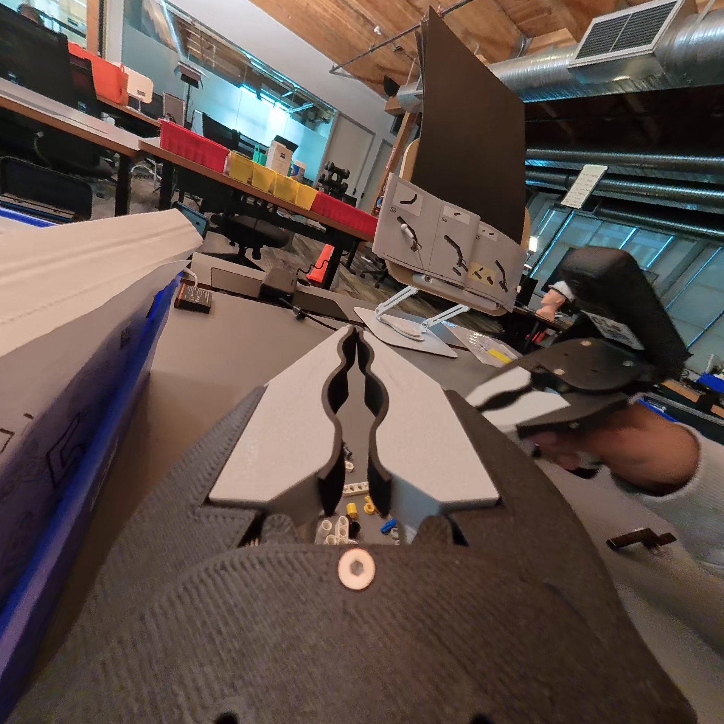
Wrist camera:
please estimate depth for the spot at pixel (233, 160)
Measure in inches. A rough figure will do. I'd say 57 in.
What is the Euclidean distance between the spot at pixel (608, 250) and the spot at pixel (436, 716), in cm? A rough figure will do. Looks like 24 cm.
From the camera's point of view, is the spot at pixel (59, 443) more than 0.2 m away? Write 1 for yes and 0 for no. 0
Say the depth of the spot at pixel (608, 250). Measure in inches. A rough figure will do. Roughly 8 in.
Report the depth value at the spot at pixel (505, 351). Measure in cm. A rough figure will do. Roughly 94 cm.
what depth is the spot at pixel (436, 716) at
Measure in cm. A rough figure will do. 4 cm or so.
